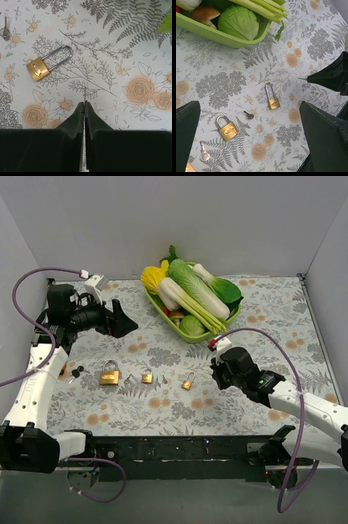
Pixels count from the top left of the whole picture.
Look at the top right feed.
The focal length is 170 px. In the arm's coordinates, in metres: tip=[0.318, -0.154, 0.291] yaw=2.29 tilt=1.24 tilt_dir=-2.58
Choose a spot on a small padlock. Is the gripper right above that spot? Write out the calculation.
Small padlock: pixel (271, 98)
Going straight down, the gripper lands at: (201, 127)
Error right in the image ≈ 0.181 m
Error up in the image ≈ 0.086 m
Image right, in the arm's axes = (cos(yaw), sin(yaw)) = (cos(2.29), sin(2.29)) = (-0.659, 0.752)
Image up, in the arm's axes = (-sin(yaw), cos(yaw)) = (-0.752, -0.659)
Move = error right * image right + error up * image up = 0.181 * (-0.659, 0.752) + 0.086 * (-0.752, -0.659) = (-0.184, 0.079) m
Goal = tip + move = (0.318, -0.154) + (-0.184, 0.079) = (0.134, -0.075) m
Length of the move = sqrt((-0.184)^2 + 0.079^2) = 0.200 m
Lined up (within 0.02 m)? 0.200 >= 0.02, so no
